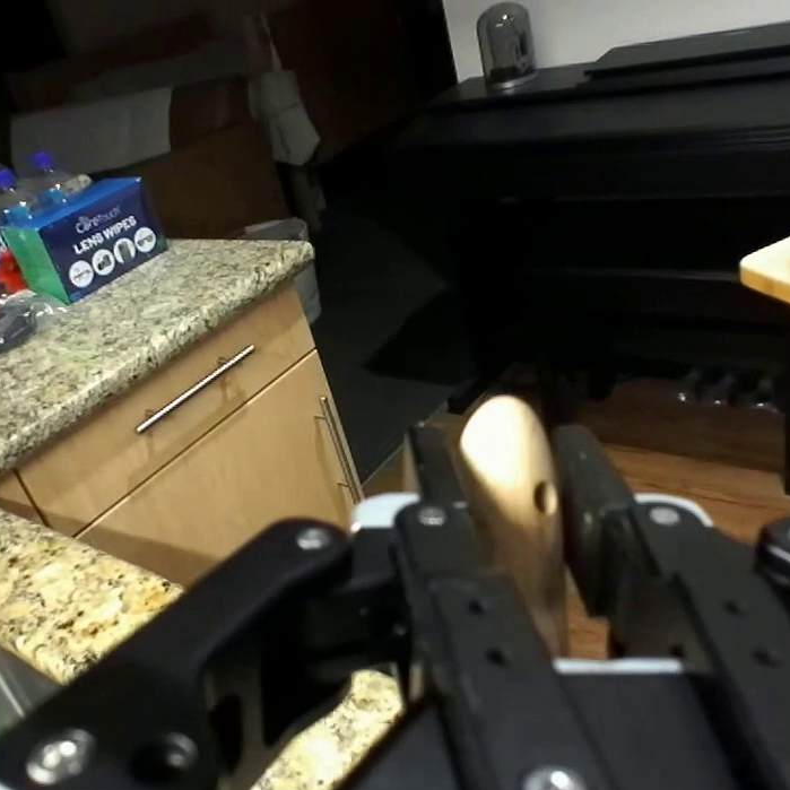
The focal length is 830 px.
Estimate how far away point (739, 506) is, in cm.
164.3
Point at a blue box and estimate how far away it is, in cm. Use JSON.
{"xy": [87, 239], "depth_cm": 115.5}
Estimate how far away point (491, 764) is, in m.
0.077
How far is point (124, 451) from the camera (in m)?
0.979
